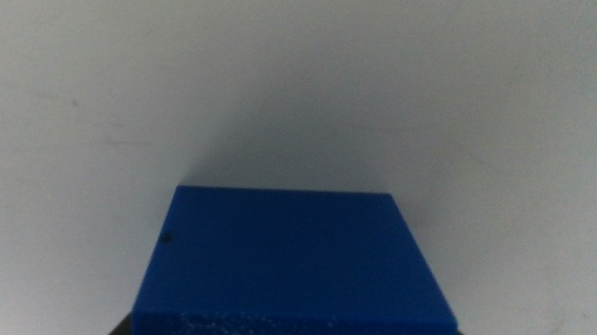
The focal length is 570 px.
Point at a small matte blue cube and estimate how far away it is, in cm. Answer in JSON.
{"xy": [295, 324], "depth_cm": 9.0}
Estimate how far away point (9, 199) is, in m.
0.138
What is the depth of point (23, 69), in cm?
12.6
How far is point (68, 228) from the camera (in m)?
0.141
